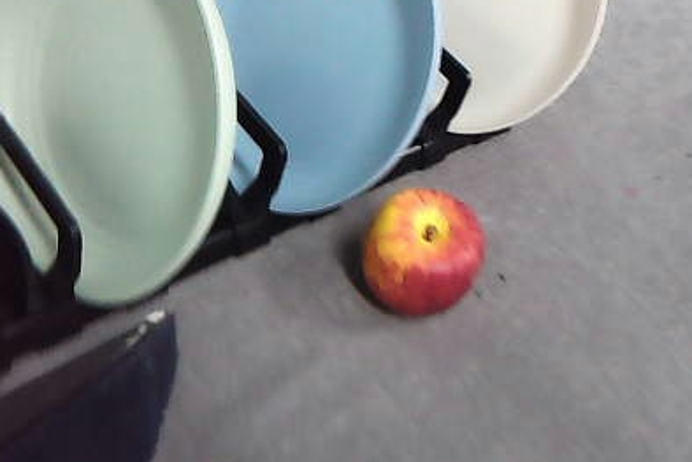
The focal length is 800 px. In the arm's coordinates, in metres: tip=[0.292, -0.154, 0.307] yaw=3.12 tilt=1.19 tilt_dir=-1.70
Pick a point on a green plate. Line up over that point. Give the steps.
Green plate: pixel (99, 86)
Spot straight below the gripper: below the image
Gap right in the image ≈ -0.146 m
Gap up in the image ≈ 0.279 m
Image right, in the arm's axes = (cos(yaw), sin(yaw)) = (cos(3.12), sin(3.12)) = (-1.000, 0.022)
Image up, in the arm's axes = (-sin(yaw), cos(yaw)) = (-0.022, -1.000)
Move = gap right * image right + gap up * image up = -0.146 * (-1.000, 0.022) + 0.279 * (-0.022, -1.000) = (0.140, -0.282) m
New position = tip + move = (0.292, -0.154) + (0.140, -0.282) = (0.432, -0.436) m
Length of the move = sqrt(0.140^2 + (-0.282)^2) = 0.315 m
Lined up before moving (within 0.02 m)? 0.315 >= 0.02, so no
